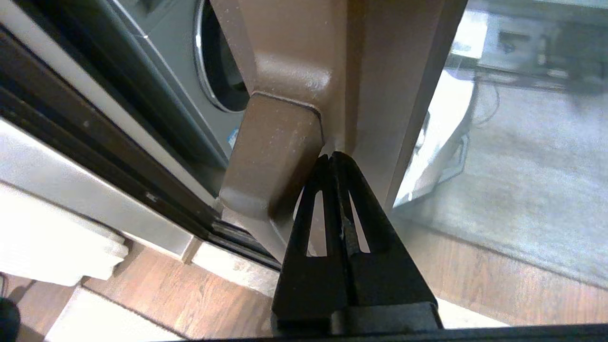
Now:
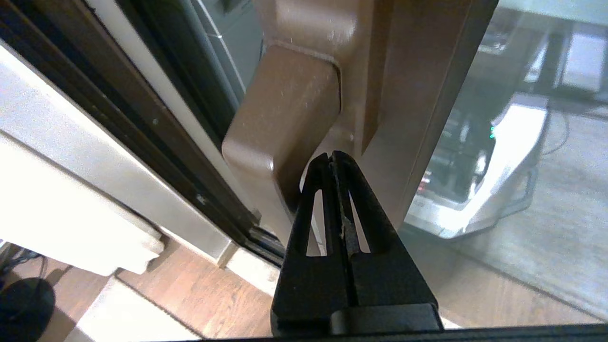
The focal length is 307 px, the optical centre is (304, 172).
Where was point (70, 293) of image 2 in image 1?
[36, 308]
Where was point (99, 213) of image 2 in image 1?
[51, 222]
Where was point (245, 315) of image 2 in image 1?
[214, 305]
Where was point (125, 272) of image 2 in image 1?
[91, 280]
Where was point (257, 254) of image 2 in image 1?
[221, 246]
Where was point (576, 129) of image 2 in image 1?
[507, 98]
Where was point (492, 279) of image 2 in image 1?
[440, 242]
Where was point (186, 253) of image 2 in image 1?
[151, 254]
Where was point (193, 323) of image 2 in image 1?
[163, 319]
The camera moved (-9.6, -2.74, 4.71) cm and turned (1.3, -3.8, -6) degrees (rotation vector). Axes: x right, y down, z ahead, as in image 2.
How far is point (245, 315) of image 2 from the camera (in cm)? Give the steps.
In image 1: (214, 305)
Lens distortion: small
Corrected for the turn = (214, 305) rotated by (-1.3, 3.8, 6) degrees = (221, 302)
Parallax in x = 221 - 245 = -24 px
Pixels from centre = 221 - 304 = -83 px
Depth = (focal length × move right - pixels from centre × move ahead) / parallax = (307 × (-9.6) - (-83) × 4.71) / (-24) = (-2947.2 - (-390.93)) / (-24) = -2556.27 / (-24) = 106.5 cm
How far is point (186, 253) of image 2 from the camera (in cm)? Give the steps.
In image 1: (151, 254)
Lens distortion: small
Corrected for the turn = (151, 254) rotated by (-1.3, 3.8, 6) degrees = (167, 244)
Parallax in x = 167 - 186 = -19 px
Pixels from centre = 167 - 304 = -137 px
Depth = (focal length × move right - pixels from centre × move ahead) / parallax = (307 × (-9.6) - (-137) × 4.71) / (-19) = (-2947.2 - (-645.27)) / (-19) = -2301.93 / (-19) = 121.2 cm
